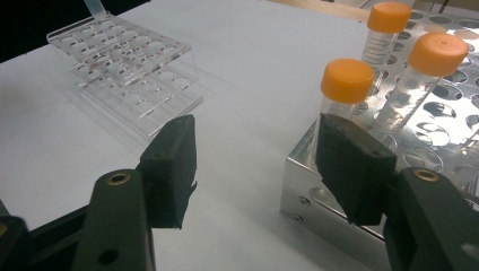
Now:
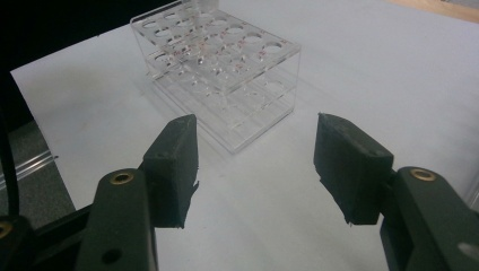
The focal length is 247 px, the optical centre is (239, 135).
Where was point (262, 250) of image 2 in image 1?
hidden
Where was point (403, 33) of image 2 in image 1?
[297, 30]
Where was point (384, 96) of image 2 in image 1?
[276, 81]
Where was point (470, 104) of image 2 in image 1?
hidden
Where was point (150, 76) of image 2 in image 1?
[78, 85]
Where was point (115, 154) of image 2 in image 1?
[44, 154]
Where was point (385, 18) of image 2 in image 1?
[285, 19]
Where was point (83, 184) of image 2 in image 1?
[12, 184]
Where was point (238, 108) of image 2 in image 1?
[149, 101]
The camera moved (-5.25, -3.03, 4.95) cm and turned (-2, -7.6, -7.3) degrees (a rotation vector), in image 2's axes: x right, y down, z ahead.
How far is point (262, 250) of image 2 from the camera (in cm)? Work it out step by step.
Same point in image 1: hidden, so can't triangulate
Depth by eye ≈ 16.7 cm
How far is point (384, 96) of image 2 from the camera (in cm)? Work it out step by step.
Same point in image 1: (276, 81)
Lens distortion: small
Corrected for the turn = (276, 81) rotated by (2, 7.6, 7.3) degrees = (318, 78)
Shift in x = 318 - 384 = -66 px
Pixels from centre = 318 - 239 = 79 px
Depth = (focal length * move right - pixels from centre * move ahead) / shift = (247 * (-5.25) - 79 * 4.95) / (-66) = (-1296.75 - 391.05) / (-66) = -1687.8 / (-66) = 25.6 cm
